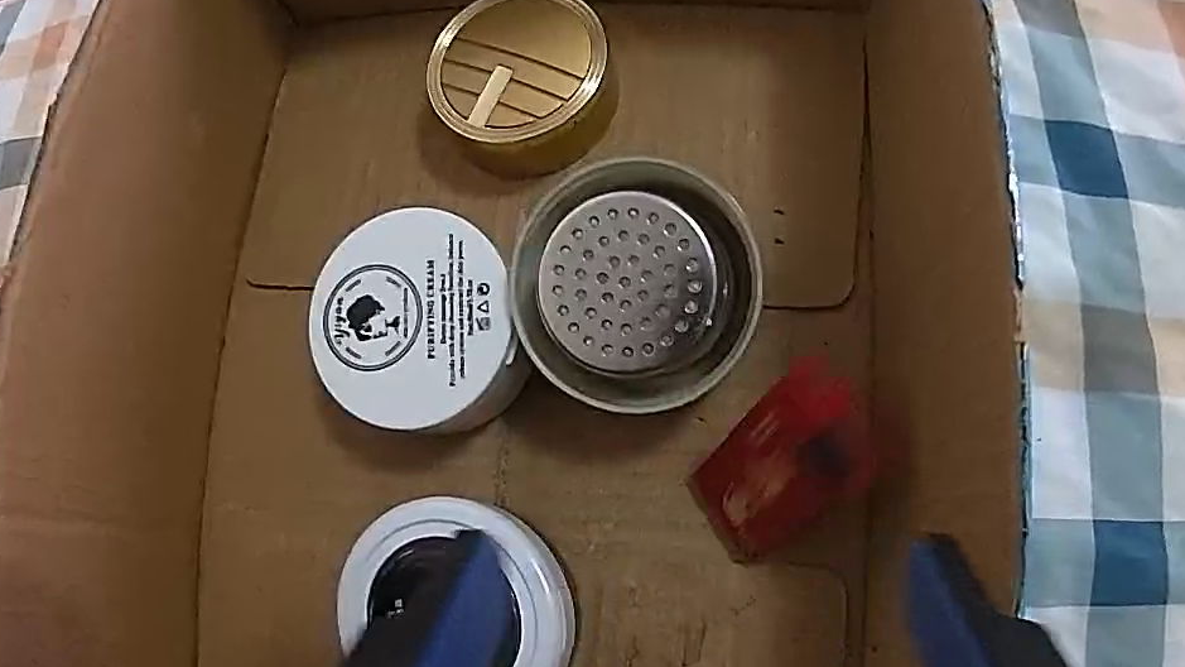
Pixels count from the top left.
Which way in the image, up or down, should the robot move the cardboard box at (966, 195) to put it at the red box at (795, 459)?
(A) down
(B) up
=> A
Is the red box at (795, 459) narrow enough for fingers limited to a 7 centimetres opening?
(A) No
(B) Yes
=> B
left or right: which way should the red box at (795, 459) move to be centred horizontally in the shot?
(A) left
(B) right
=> A
